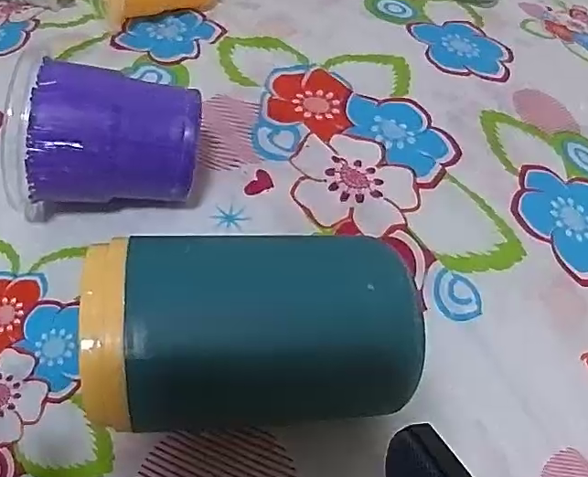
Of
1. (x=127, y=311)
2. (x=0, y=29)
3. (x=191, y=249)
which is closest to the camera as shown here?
(x=127, y=311)

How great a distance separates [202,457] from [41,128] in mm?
142

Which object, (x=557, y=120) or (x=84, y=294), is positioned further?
(x=557, y=120)

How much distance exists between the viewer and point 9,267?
0.23 meters

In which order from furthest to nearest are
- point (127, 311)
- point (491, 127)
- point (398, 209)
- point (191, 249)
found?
1. point (491, 127)
2. point (398, 209)
3. point (191, 249)
4. point (127, 311)

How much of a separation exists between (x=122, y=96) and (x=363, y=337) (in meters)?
0.14

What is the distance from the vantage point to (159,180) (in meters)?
0.23

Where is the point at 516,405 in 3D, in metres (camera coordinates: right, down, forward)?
(0.095, 0.066, 0.215)

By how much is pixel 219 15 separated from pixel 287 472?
325mm

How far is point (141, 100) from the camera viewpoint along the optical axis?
0.23 m

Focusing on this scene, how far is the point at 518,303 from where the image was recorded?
0.815ft

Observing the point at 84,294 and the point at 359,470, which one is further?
the point at 359,470

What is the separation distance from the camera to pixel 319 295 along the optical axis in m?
0.17

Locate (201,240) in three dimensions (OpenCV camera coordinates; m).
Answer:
(-0.030, 0.001, 0.184)

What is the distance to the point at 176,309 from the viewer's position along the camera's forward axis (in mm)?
161

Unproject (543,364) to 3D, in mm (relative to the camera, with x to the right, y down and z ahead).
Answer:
(114, 52, 229)

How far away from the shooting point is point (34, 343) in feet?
0.68

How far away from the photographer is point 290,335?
0.17 meters

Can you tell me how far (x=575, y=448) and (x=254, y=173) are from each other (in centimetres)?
19.9

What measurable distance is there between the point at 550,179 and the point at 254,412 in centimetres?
23.7

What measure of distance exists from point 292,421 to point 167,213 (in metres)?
0.12

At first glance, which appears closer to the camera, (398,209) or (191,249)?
(191,249)

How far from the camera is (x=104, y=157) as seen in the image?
22.1 centimetres
